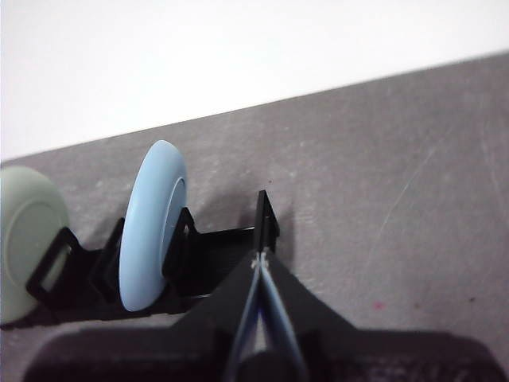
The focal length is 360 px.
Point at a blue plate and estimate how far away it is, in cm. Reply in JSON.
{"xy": [151, 224], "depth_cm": 34.4}
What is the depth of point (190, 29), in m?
0.73
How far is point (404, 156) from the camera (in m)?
0.55
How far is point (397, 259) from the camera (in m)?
0.42
